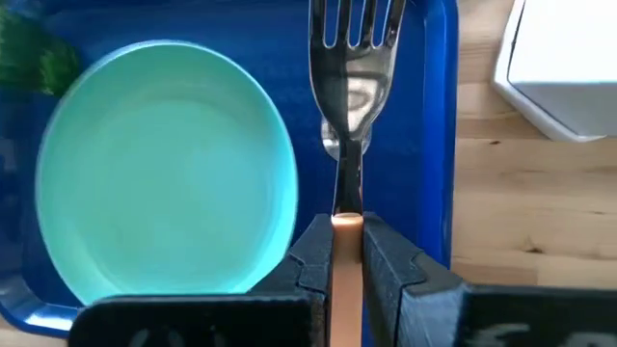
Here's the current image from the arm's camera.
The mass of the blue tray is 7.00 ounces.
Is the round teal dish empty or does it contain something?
It is empty.
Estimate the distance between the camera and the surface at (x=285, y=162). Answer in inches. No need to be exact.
10 in
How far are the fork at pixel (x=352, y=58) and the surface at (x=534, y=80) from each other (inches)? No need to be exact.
7 in
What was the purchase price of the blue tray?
The purchase price of the tray cannot be determined from the photo.
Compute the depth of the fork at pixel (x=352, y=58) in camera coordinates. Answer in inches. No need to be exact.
4 in
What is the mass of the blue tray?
7.00 ounces
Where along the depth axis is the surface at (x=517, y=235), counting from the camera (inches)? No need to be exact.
10 in
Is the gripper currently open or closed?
Closed, around a handle.
